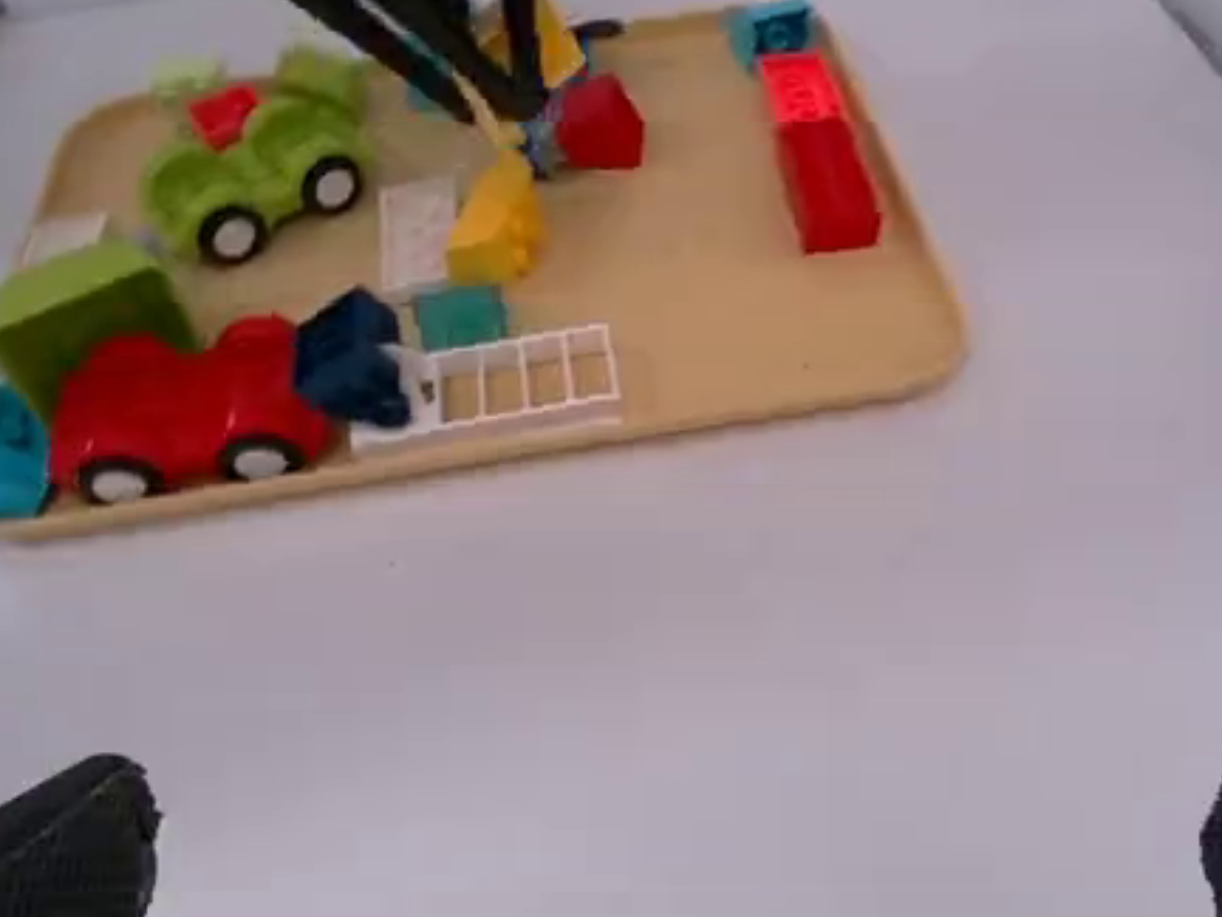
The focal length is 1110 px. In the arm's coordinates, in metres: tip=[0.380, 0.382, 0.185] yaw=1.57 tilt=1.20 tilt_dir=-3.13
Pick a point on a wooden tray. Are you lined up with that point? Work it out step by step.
Wooden tray: pixel (731, 324)
Going straight down, the gripper lands: below the picture
Error right in the picture ≈ 0.007 m
Error up in the picture ≈ 0.281 m
Picture right, in the arm's axes = (cos(yaw), sin(yaw)) = (cos(1.57), sin(1.57)) = (0.001, 1.000)
Picture up, in the arm's axes = (-sin(yaw), cos(yaw)) = (-1.000, 0.001)
Move = error right * picture right + error up * picture up = 0.007 * (0.001, 1.000) + 0.281 * (-1.000, 0.001) = (-0.281, 0.007) m
Goal = tip + move = (0.380, 0.382) + (-0.281, 0.007) = (0.099, 0.389) m
Length of the move = sqrt((-0.281)^2 + 0.007^2) = 0.281 m
Lined up (within 0.02 m)? 0.281 >= 0.02, so no
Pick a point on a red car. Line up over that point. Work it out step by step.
Red car: pixel (154, 414)
Going straight down, the gripper lands: below the picture
Error right in the picture ≈ -0.192 m
Error up in the picture ≈ 0.216 m
Picture right, in the arm's axes = (cos(yaw), sin(yaw)) = (cos(1.57), sin(1.57)) = (0.001, 1.000)
Picture up, in the arm's axes = (-sin(yaw), cos(yaw)) = (-1.000, 0.001)
Move = error right * picture right + error up * picture up = -0.192 * (0.001, 1.000) + 0.216 * (-1.000, 0.001) = (-0.216, -0.192) m
Goal = tip + move = (0.380, 0.382) + (-0.216, -0.192) = (0.164, 0.190) m
Length of the move = sqrt((-0.216)^2 + (-0.192)^2) = 0.289 m
Already lined up (within 0.02 m)? 0.289 >= 0.02, so no
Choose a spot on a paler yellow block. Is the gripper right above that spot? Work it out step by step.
Paler yellow block: pixel (493, 244)
Going straight down, the gripper lands: below the picture
Error right in the picture ≈ -0.085 m
Error up in the picture ≈ 0.303 m
Picture right, in the arm's axes = (cos(yaw), sin(yaw)) = (cos(1.57), sin(1.57)) = (0.001, 1.000)
Picture up, in the arm's axes = (-sin(yaw), cos(yaw)) = (-1.000, 0.001)
Move = error right * picture right + error up * picture up = -0.085 * (0.001, 1.000) + 0.303 * (-1.000, 0.001) = (-0.303, -0.085) m
Goal = tip + move = (0.380, 0.382) + (-0.303, -0.085) = (0.077, 0.297) m
Length of the move = sqrt((-0.303)^2 + (-0.085)^2) = 0.315 m
Lined up (within 0.02 m)? 0.315 >= 0.02, so no
